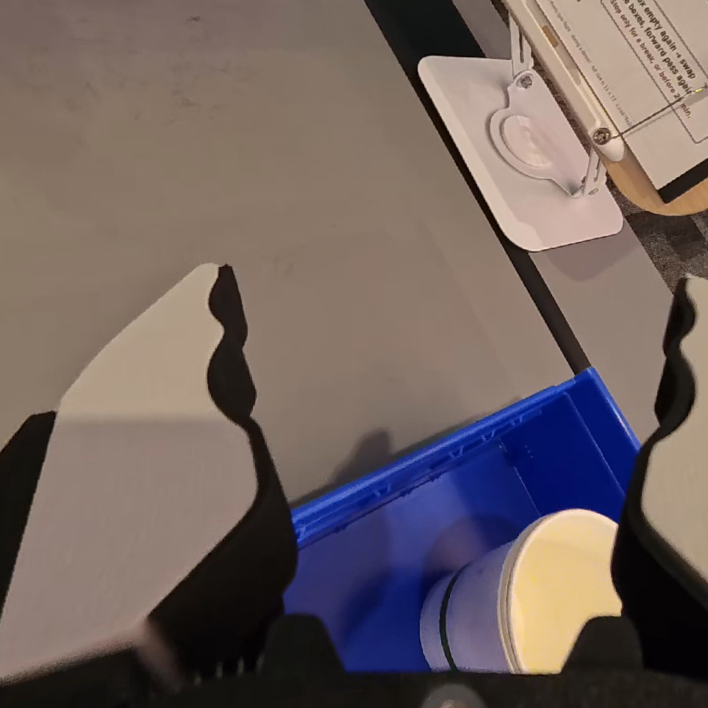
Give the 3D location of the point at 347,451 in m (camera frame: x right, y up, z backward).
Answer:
(0.001, -0.059, -0.378)

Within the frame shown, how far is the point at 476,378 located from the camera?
0.431 meters

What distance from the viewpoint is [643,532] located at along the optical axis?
0.216 ft

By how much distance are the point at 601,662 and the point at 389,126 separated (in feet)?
1.656

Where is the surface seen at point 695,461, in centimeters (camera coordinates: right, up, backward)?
(4.5, -1.4, -7.2)

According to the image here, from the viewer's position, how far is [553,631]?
245 millimetres

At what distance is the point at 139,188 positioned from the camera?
15.94 inches

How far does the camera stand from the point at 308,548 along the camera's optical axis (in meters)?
0.347

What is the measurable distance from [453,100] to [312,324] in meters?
0.287

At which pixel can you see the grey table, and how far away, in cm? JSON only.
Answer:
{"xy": [56, 179], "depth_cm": 39.0}

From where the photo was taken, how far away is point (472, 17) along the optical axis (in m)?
0.617

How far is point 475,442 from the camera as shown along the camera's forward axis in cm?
33.0

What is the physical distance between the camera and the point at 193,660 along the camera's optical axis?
71 mm
